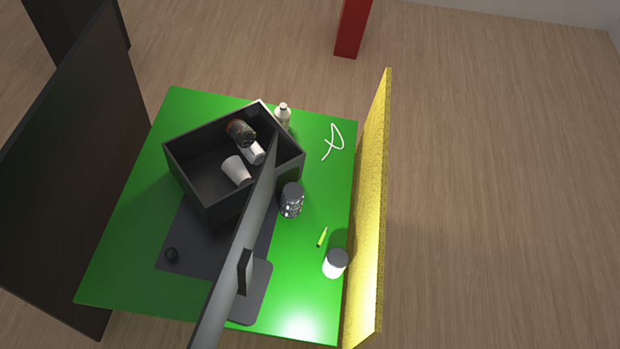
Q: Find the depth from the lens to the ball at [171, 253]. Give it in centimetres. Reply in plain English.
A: About 131 centimetres.
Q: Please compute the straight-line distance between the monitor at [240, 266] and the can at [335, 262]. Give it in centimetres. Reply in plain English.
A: I'd say 35 centimetres.
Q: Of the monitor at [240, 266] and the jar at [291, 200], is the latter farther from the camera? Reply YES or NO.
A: YES
